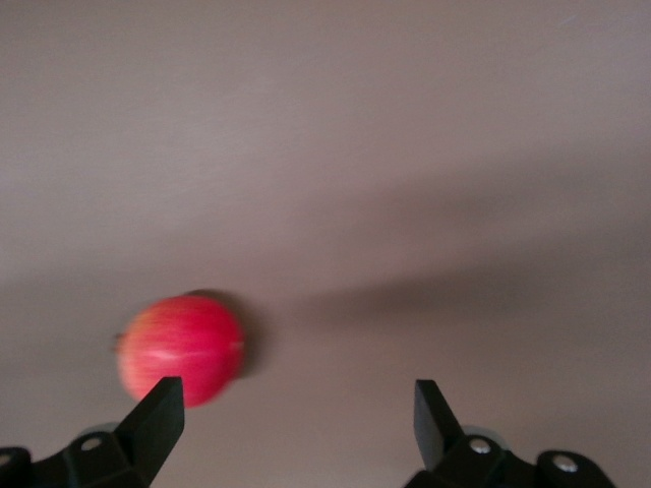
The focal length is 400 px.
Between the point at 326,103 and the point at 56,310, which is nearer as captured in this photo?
the point at 326,103

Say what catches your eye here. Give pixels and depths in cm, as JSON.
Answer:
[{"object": "red fruit", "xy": [182, 348], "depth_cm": 24.8}]

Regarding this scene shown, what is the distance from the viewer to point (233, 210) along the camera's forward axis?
292 mm

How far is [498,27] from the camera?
0.842 feet

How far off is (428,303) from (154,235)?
0.705ft

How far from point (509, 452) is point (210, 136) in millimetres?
260

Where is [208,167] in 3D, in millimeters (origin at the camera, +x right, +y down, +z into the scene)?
(-88, -57, 287)

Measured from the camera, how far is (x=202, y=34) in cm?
26.9

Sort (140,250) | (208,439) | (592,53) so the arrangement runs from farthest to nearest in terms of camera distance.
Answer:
(208,439), (140,250), (592,53)

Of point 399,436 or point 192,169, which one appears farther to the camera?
point 399,436

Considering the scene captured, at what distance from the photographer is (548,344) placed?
295 millimetres

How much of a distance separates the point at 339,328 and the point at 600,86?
247 millimetres

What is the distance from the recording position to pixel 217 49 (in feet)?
0.888

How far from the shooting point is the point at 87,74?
0.280 m

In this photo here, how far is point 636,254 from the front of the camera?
27.8cm

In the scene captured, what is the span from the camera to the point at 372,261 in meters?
0.293

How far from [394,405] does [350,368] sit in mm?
47

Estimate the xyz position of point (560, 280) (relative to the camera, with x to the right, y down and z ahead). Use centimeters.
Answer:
(17.0, 2.5, 28.5)
